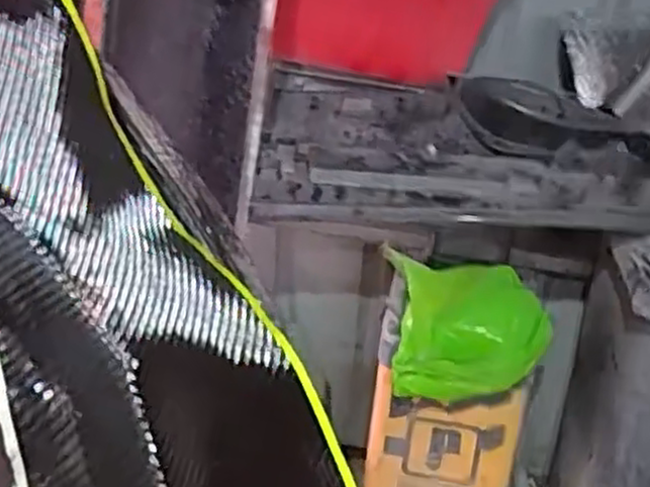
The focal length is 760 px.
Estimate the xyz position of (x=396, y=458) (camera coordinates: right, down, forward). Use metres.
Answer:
(0.147, 0.439, 1.545)

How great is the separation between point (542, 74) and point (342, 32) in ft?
1.518

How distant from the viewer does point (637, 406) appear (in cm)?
122.9

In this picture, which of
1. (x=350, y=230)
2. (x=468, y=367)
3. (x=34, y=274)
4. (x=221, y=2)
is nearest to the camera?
(x=34, y=274)

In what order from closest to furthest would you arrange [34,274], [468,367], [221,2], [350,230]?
1. [34,274]
2. [221,2]
3. [468,367]
4. [350,230]

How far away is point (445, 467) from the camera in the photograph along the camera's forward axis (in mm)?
1523

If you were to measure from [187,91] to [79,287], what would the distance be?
2.517ft

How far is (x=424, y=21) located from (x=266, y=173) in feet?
1.940

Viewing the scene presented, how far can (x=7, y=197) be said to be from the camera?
52.8 centimetres

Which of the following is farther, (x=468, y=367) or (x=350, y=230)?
(x=350, y=230)

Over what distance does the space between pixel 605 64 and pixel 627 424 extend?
62.1 centimetres

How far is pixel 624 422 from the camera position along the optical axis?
1265mm

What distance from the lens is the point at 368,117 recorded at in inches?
53.82

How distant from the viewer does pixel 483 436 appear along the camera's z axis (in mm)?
1460

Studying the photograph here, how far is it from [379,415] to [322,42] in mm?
840

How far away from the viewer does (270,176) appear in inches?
47.43

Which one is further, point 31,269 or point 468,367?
point 468,367

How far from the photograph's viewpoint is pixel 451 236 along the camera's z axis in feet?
5.277

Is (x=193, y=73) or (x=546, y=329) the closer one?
(x=193, y=73)

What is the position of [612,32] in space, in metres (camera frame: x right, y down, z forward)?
(0.544, -0.400, 1.409)

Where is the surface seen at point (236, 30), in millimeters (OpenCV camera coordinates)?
(-136, -327, 1173)

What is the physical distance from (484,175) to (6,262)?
79.8 centimetres

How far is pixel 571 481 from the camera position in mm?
1525
